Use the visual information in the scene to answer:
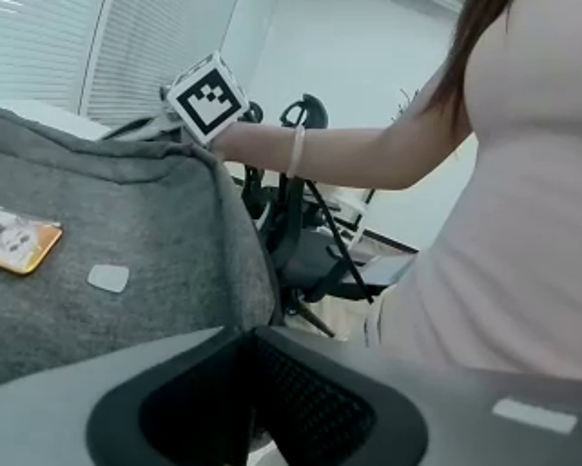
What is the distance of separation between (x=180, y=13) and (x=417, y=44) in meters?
2.599

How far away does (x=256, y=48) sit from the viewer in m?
2.203

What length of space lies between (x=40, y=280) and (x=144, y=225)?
83mm

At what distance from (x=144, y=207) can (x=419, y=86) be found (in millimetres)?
3232

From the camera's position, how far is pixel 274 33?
2.409 meters

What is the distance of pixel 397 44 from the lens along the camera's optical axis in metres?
2.450

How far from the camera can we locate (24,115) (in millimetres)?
366

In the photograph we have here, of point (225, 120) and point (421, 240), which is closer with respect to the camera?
point (225, 120)

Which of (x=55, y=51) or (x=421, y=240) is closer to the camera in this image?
(x=55, y=51)

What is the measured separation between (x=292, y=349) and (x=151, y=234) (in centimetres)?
13.7

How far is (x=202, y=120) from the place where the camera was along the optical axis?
9.79 inches

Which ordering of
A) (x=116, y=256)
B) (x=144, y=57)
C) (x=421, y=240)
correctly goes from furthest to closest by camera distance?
(x=421, y=240) → (x=144, y=57) → (x=116, y=256)

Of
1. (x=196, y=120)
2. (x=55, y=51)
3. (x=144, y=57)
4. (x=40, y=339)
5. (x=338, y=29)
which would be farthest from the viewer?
(x=338, y=29)

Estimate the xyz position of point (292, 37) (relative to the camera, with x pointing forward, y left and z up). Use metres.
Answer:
(2.430, -0.080, 2.021)

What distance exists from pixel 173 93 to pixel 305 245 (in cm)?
101.8

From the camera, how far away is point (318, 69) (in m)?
2.569

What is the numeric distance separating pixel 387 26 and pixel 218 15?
6.673ft

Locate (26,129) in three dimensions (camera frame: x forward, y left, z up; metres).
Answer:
(0.177, 0.252, 0.093)

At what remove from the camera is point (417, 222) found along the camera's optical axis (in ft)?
10.440

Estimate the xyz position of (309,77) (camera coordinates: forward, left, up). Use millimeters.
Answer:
(2597, -231, 1616)

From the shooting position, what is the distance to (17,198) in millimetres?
141

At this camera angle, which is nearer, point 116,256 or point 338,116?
point 116,256

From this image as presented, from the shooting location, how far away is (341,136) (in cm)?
32.4
